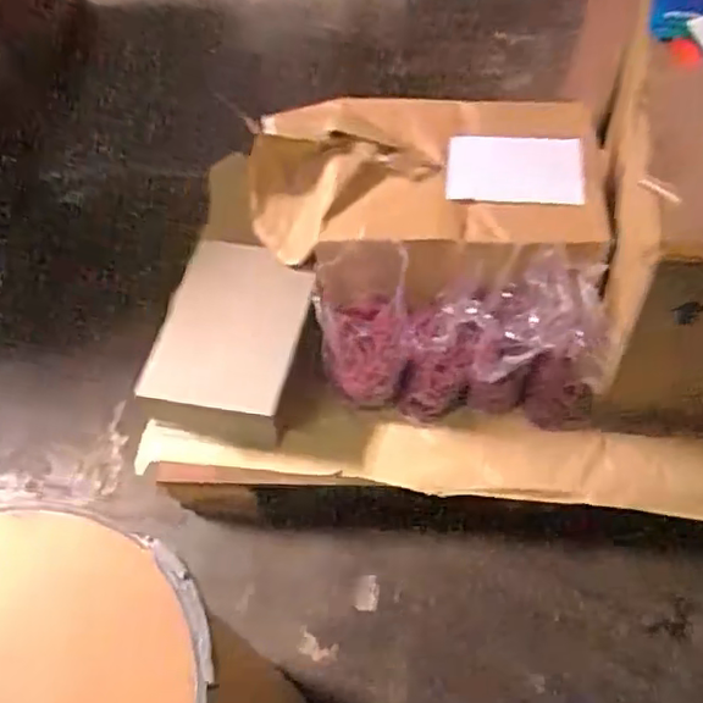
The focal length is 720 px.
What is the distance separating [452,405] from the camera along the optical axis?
3.669 ft

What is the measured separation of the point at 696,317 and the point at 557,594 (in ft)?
1.652

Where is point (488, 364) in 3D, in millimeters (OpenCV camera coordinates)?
(200, 19, 1035)

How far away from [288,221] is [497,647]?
75.2 cm

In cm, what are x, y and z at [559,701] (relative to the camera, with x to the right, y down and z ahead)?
(31.3, 52.7, 103.8)

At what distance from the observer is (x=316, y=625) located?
116.8 cm

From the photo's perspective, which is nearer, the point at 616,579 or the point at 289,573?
the point at 616,579

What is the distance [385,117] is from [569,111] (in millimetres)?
335

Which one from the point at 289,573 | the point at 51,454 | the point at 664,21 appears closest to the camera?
the point at 664,21

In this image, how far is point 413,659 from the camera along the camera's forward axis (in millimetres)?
1106

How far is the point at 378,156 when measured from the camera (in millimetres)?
1155

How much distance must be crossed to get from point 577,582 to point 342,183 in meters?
0.738

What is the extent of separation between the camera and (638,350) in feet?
3.038

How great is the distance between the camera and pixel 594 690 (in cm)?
103.5

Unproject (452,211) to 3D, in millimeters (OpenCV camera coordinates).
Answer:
(162, -221, 1153)

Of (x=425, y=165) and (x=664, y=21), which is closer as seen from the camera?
(x=664, y=21)

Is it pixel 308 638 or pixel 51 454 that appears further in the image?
pixel 51 454

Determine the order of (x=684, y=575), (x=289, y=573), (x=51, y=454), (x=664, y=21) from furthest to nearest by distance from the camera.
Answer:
1. (x=51, y=454)
2. (x=289, y=573)
3. (x=684, y=575)
4. (x=664, y=21)

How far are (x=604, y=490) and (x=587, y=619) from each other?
8.45 inches

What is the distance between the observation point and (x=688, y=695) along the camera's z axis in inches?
39.89

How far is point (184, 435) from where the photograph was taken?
1.201 metres

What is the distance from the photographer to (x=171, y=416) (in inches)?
52.72

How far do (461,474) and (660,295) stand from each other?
40.1cm
